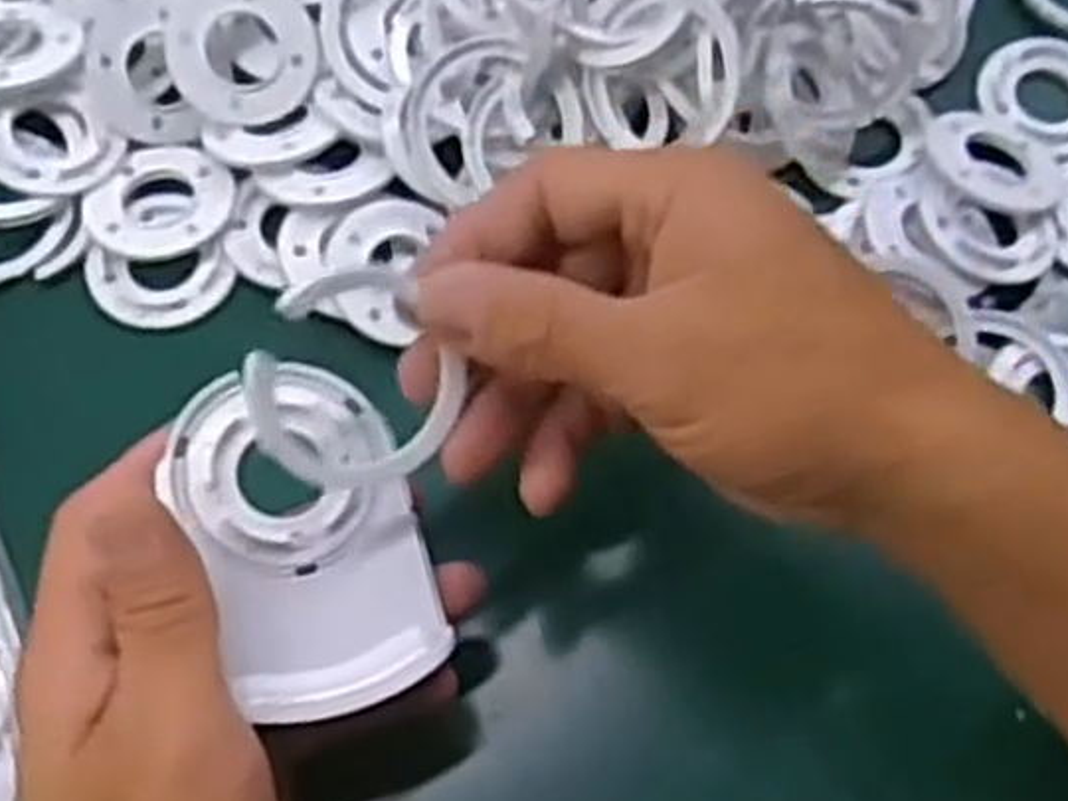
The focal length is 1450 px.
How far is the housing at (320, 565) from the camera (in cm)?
35.3
